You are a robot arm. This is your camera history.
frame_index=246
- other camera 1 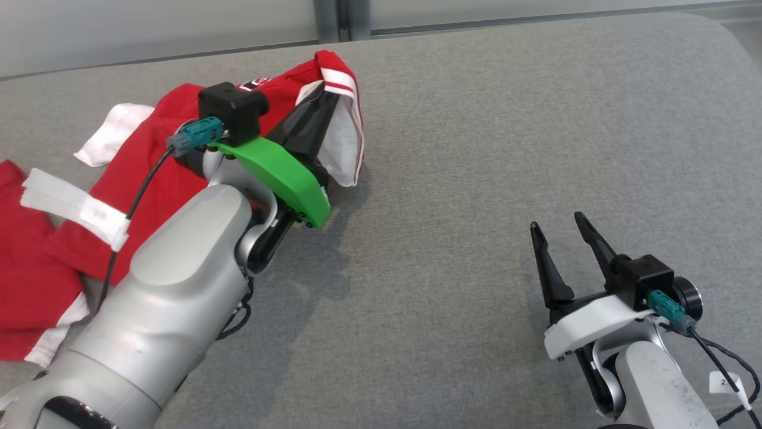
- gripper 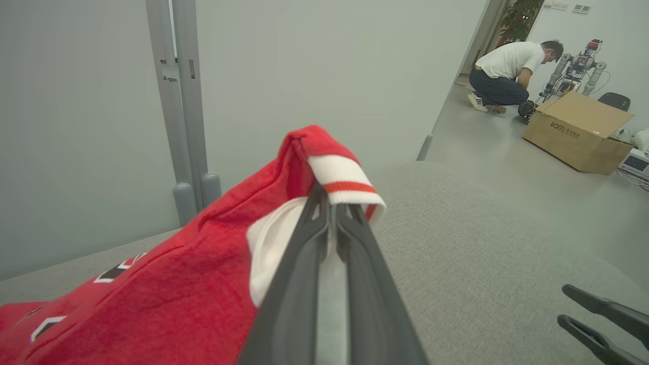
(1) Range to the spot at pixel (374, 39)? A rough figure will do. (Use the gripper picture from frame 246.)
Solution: The camera is 692 millimetres from the spot at pixel (374, 39).
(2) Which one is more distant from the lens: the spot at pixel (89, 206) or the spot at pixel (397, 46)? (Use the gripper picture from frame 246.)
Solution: It's the spot at pixel (397, 46).
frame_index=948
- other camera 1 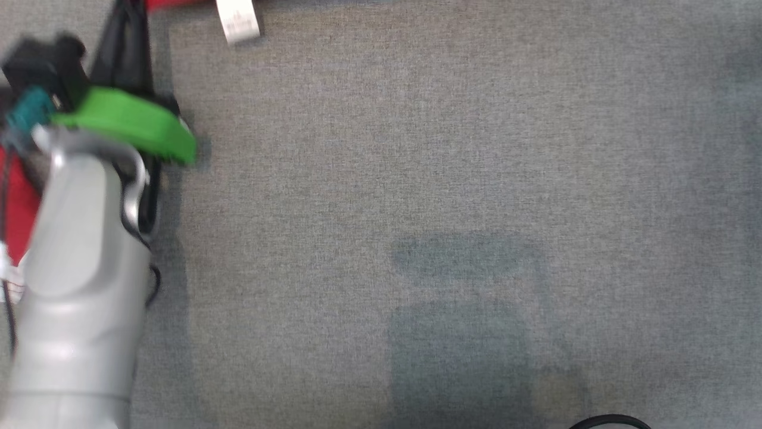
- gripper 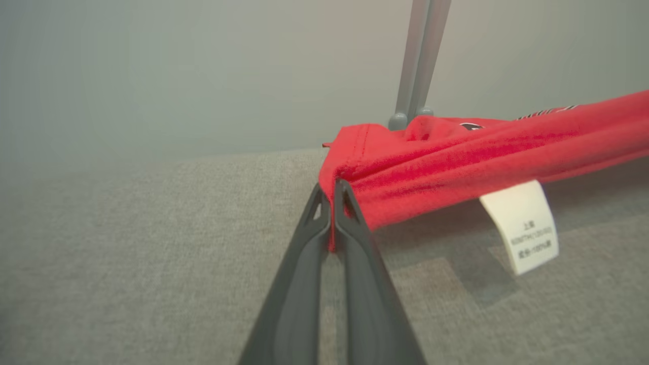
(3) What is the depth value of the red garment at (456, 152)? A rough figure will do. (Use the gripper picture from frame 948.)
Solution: I'd say 119 millimetres.
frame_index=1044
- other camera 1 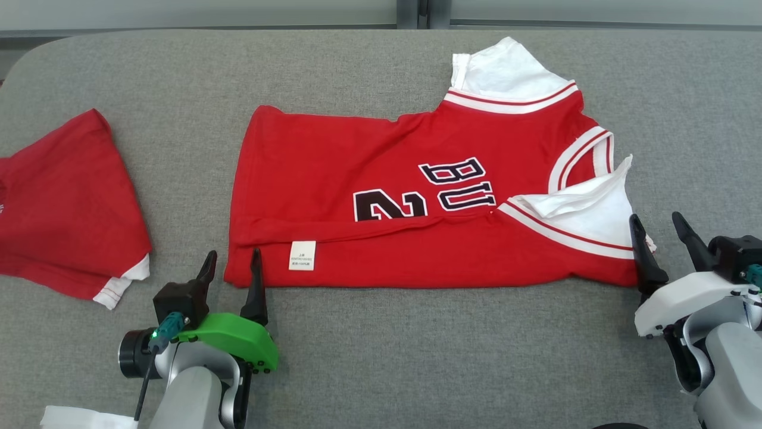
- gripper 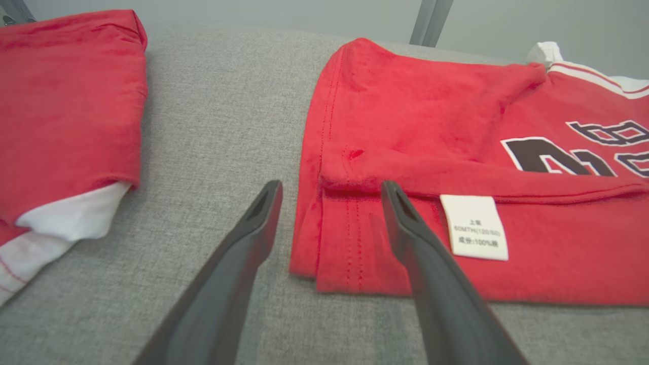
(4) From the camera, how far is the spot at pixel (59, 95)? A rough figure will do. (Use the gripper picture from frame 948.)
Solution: The camera is 433 millimetres from the spot at pixel (59, 95).
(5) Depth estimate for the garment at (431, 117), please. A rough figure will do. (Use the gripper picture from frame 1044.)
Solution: 182 millimetres from the camera.
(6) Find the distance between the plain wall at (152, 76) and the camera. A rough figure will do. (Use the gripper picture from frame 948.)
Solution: The depth is 431 millimetres.
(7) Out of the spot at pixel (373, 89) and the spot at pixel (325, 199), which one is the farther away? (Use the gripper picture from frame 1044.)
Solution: The spot at pixel (373, 89) is more distant.
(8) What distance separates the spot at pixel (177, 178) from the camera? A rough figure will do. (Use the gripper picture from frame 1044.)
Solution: About 137 millimetres from the camera.
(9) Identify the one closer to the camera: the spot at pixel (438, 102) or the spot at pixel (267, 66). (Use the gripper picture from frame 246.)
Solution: The spot at pixel (267, 66), by the look of it.
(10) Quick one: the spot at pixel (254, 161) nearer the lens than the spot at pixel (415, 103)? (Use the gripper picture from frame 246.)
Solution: Yes
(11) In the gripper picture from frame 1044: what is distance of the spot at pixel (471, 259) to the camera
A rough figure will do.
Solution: The spot at pixel (471, 259) sits about 105 millimetres away.
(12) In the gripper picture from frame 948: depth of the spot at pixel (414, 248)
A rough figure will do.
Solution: About 135 millimetres from the camera.
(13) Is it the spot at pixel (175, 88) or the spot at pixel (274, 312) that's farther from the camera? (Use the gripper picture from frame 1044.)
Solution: The spot at pixel (175, 88), by depth.
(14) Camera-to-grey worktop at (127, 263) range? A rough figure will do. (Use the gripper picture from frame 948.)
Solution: I'd estimate 133 millimetres.
